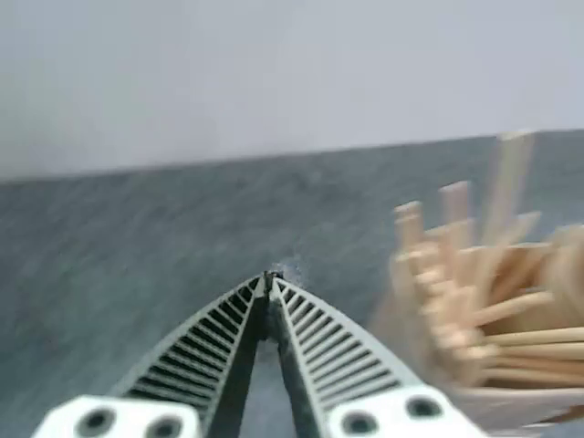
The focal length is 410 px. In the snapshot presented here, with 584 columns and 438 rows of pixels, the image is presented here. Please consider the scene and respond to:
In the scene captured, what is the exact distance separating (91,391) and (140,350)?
0.04m

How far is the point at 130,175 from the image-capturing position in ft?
1.47

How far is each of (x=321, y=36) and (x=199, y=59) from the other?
0.11 meters

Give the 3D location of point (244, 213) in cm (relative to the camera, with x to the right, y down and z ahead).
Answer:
(-4.9, -0.6, 42.0)

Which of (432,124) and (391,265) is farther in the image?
(432,124)

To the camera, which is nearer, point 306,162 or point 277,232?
point 277,232

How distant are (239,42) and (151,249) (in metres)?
0.20

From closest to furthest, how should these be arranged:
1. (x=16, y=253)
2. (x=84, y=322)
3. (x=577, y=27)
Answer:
1. (x=84, y=322)
2. (x=16, y=253)
3. (x=577, y=27)

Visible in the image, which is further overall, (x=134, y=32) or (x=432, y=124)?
(x=432, y=124)

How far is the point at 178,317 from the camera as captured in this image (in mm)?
347

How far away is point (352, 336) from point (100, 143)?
1.314ft

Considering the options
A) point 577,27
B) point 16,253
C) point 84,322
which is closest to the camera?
point 84,322

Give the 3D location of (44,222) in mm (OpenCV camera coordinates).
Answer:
(-241, 3, 402)

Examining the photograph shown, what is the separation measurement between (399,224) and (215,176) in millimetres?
202

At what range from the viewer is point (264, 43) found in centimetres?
37.1

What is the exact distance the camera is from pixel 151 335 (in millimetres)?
336

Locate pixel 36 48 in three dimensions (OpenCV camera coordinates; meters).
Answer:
(-0.208, -0.138, 0.335)

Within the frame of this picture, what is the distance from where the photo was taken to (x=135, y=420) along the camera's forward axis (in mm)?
71

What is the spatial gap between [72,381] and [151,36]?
0.28m

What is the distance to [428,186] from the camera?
0.46 meters

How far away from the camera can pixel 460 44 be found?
41.1cm

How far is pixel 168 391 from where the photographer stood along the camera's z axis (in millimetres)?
84

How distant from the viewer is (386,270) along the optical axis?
0.39 meters
